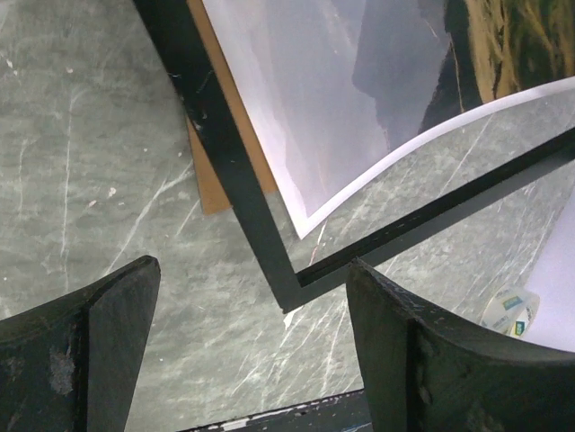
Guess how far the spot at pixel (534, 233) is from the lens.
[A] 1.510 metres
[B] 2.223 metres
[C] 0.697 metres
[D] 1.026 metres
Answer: C
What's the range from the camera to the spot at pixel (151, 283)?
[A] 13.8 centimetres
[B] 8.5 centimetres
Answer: A
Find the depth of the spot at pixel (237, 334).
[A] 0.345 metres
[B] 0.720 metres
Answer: A
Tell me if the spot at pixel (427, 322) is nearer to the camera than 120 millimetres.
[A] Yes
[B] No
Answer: A
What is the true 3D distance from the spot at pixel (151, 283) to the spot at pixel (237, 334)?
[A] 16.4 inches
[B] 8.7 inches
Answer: B
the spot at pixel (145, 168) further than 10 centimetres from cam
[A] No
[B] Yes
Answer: B
